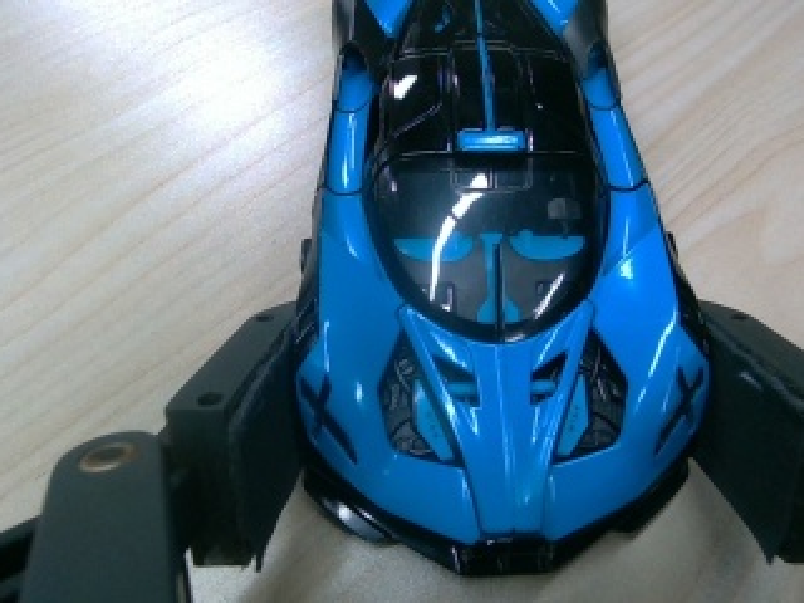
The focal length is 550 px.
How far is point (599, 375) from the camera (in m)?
0.08
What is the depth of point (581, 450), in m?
0.07
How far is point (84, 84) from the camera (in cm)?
15.4
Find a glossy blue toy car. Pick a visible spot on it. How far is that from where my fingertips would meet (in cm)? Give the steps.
Where the fingertips would meet: at (489, 337), depth ~ 11.4 cm
Glossy blue toy car: at (503, 347), depth ~ 7.8 cm
Forward = object depth - fingertip depth = 7.8 - 11.4 = -3.6 cm
Right of the fingertips ~ -0.1 cm
Down from the fingertips ~ -0.1 cm
Straight-line distance = sqrt(forward**2 + right**2 + down**2) = sqrt((-3.6)**2 + (-0.1)**2 + (-0.1)**2) = 3.6 cm
